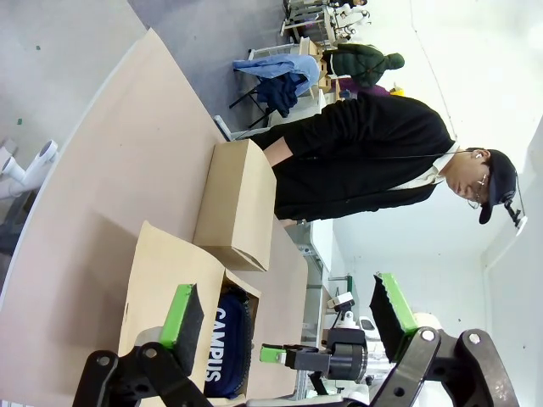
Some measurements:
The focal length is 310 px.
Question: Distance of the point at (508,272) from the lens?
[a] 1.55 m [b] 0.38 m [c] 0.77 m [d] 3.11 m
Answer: d

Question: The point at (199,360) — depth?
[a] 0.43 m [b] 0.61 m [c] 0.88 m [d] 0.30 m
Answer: a

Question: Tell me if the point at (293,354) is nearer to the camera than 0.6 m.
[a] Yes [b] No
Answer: a

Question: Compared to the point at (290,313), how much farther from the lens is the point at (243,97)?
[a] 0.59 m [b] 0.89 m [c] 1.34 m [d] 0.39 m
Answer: c

